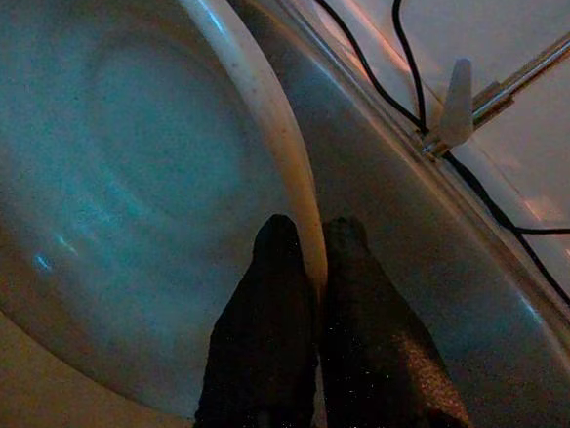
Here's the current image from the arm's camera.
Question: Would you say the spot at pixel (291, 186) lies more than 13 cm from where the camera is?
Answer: No

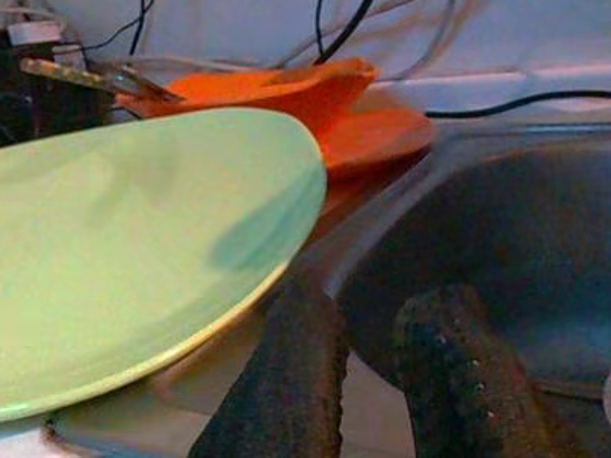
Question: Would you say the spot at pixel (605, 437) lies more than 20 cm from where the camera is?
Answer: Yes

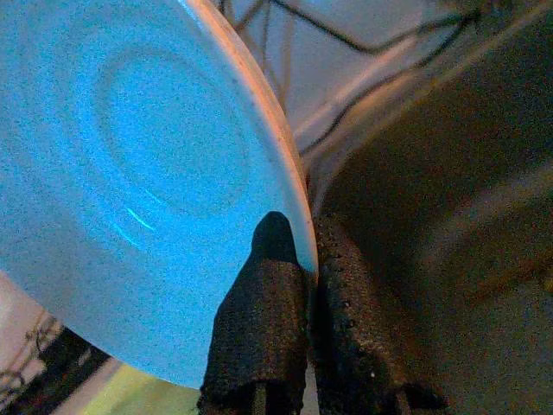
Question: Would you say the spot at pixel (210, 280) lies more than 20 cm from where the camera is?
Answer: No

